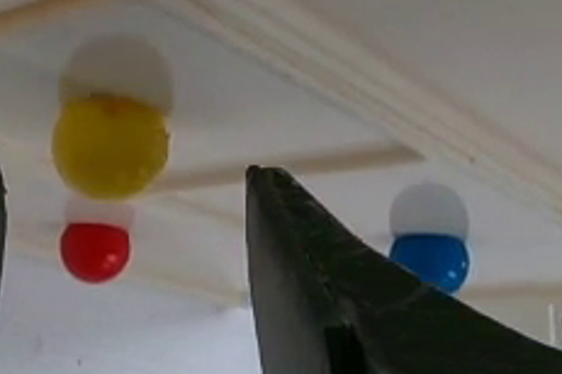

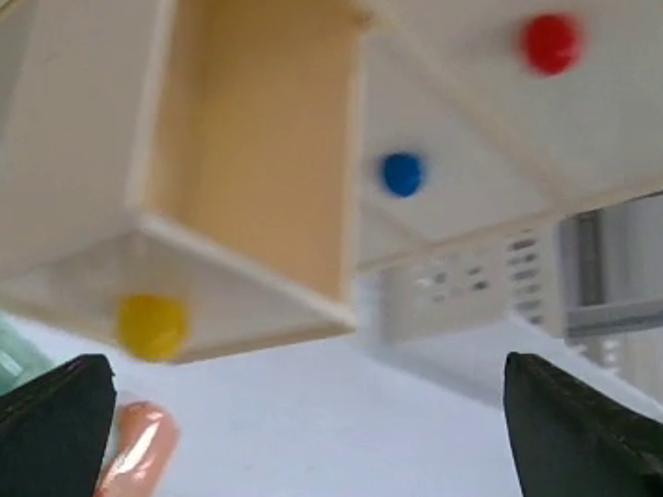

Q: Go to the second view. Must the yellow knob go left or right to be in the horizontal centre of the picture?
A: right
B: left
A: A
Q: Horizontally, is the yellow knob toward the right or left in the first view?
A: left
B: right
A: A
